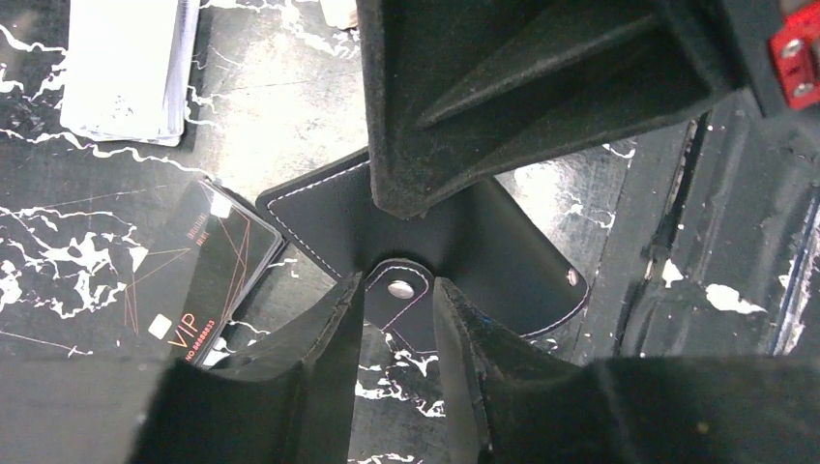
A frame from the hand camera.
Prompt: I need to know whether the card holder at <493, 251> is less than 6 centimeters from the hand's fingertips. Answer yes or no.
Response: yes

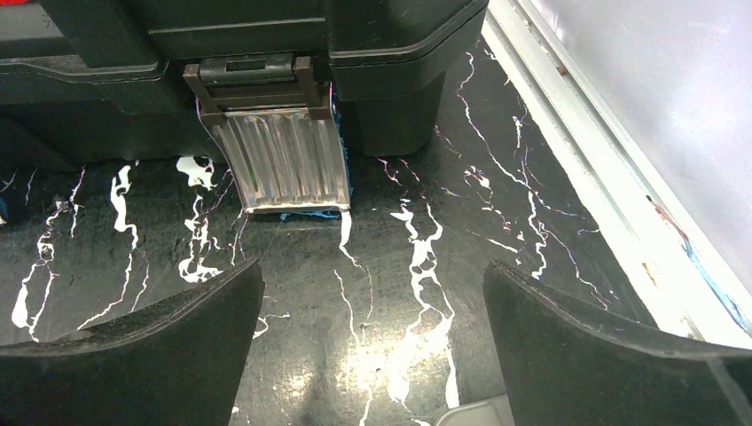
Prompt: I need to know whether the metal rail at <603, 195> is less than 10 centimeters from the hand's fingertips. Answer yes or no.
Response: no

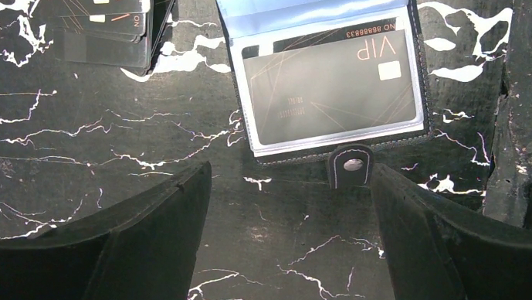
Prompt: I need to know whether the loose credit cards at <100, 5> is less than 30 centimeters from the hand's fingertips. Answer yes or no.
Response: yes

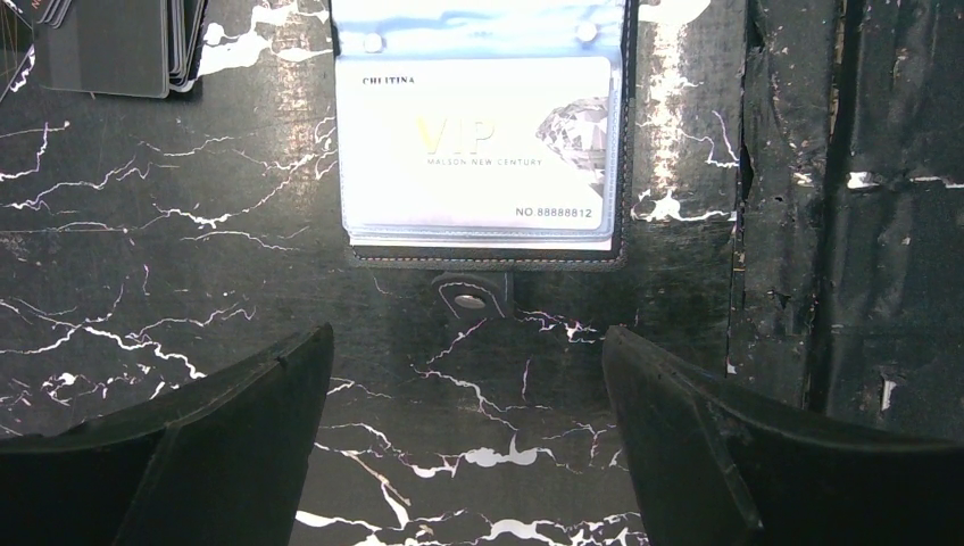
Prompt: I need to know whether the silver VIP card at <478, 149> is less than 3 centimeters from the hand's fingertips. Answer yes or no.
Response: no

